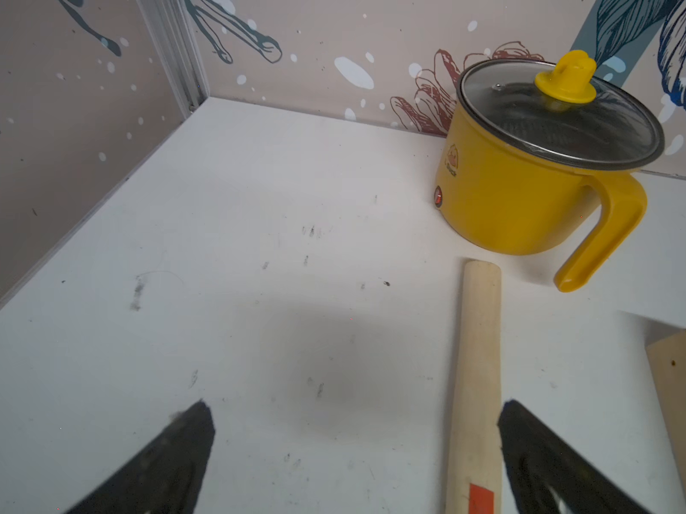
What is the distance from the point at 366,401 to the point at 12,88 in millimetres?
433

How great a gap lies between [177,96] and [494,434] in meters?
0.596

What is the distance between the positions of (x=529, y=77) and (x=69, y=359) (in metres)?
0.458

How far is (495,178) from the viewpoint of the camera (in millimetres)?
243

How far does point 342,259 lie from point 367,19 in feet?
1.029

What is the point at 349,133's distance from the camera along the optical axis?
0.424 m

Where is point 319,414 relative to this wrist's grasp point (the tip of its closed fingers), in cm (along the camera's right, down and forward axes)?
(-2.1, 6.2, 12.3)

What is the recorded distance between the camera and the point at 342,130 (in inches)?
16.82

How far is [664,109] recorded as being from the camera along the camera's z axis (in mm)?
377

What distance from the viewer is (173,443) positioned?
3.09 inches

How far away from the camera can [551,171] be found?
211 millimetres

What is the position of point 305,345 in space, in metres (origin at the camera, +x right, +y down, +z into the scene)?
(-0.031, 0.070, 0.248)

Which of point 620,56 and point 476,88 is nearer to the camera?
point 476,88

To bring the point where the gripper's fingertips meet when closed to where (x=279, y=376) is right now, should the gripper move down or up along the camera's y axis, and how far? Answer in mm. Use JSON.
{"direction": "down", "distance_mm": 41}

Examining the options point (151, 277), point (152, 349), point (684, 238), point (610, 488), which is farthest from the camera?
point (684, 238)

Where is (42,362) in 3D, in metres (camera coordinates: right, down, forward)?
(-0.236, 0.077, 0.238)

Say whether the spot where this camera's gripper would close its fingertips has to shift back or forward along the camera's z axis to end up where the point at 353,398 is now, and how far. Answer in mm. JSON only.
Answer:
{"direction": "forward", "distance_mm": 130}

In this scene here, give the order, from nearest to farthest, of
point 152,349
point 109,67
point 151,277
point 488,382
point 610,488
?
point 610,488 → point 488,382 → point 152,349 → point 151,277 → point 109,67

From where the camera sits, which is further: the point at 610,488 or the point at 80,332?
the point at 80,332

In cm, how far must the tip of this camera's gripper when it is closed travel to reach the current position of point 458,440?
14.4

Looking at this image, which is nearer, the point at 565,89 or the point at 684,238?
the point at 565,89

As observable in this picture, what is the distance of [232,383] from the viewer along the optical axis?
231 millimetres

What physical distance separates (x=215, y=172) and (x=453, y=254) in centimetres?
30.1

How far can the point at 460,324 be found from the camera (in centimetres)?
25.4

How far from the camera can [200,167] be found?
0.372m

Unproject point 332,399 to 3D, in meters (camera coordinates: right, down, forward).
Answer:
(-0.008, 0.103, 0.226)

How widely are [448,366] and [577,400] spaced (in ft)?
0.339
